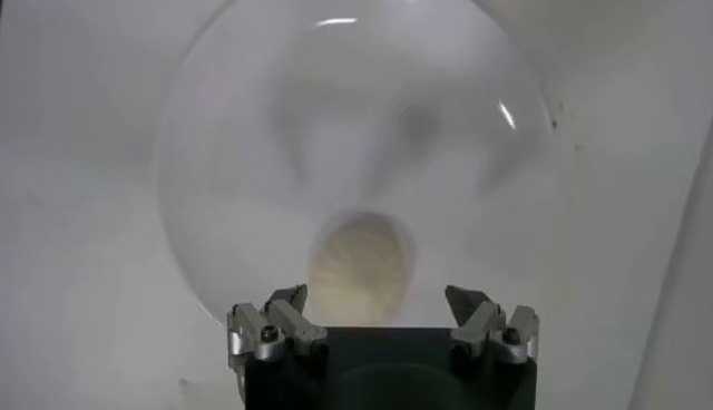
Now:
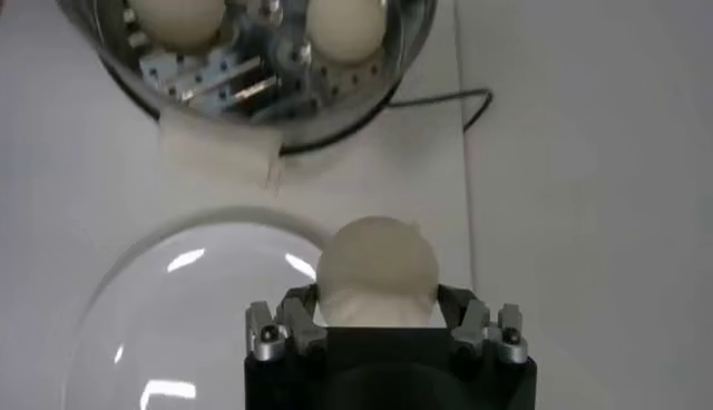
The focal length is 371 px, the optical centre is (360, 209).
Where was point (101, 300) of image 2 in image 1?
[211, 51]
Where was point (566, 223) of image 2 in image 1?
out of view
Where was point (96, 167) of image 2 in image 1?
out of view
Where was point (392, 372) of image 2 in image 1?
on the gripper
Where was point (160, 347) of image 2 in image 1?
[273, 137]
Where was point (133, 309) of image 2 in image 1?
[247, 77]
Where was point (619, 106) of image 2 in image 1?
out of view
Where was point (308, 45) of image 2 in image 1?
out of view
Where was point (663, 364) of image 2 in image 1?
out of view
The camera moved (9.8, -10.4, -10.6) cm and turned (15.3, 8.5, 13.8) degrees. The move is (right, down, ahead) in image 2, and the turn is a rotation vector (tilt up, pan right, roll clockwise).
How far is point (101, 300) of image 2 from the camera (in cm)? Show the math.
Same point in image 1: (211, 51)
Lens distortion: small
Without the rotation = (211, 51) rotated by (-15.3, -8.5, -13.8) degrees = (132, 196)
Parallax in y = 196 - 300 = -104 px
Pixels from centre = 196 - 209 = -13 px
Depth = (focal length * move down - pixels from centre * move ahead) / parallax = (371 * (-10.4) - (-13) * (-10.6)) / (-104) = (-3858.4 - 137.8) / (-104) = -3996.2 / (-104) = 38.4 cm
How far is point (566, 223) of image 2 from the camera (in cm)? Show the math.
Same point in image 1: out of view, so can't triangulate
Estimated depth ~ 54.1 cm
